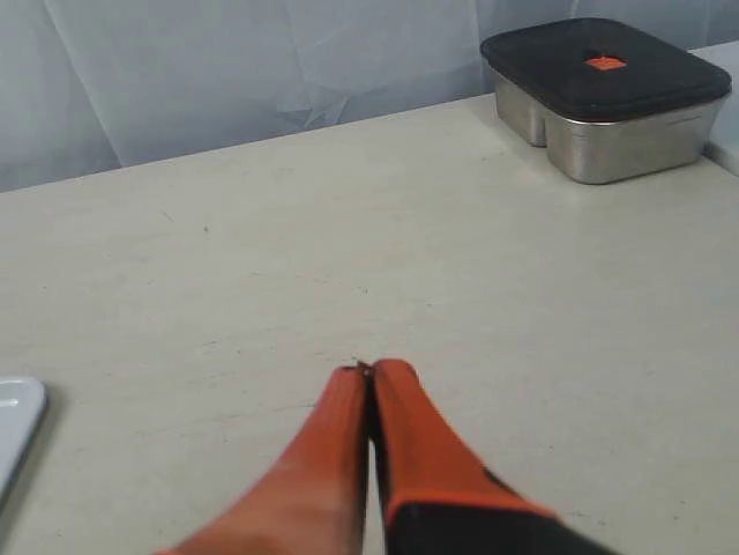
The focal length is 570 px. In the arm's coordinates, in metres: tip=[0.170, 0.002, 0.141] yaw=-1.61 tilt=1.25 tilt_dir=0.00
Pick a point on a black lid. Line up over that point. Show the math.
Black lid: pixel (602, 91)
Spot straight below the gripper: below the picture
Error right in the picture ≈ 0.174 m
Error up in the picture ≈ 0.354 m
Picture right, in the arm's axes = (cos(yaw), sin(yaw)) = (cos(-1.61), sin(-1.61)) = (-0.039, -0.999)
Picture up, in the arm's axes = (-sin(yaw), cos(yaw)) = (0.999, -0.039)
Move = error right × picture right + error up × picture up = 0.174 × (-0.039, -0.999) + 0.354 × (0.999, -0.039) = (0.347, -0.188) m
Goal = tip + move = (0.170, 0.002) + (0.347, -0.188) = (0.517, -0.186) m
Length of the move = √(0.347² + (-0.188)²) = 0.395 m
Lined up before the move (within 0.02 m)? 0.395 ≥ 0.02, so no
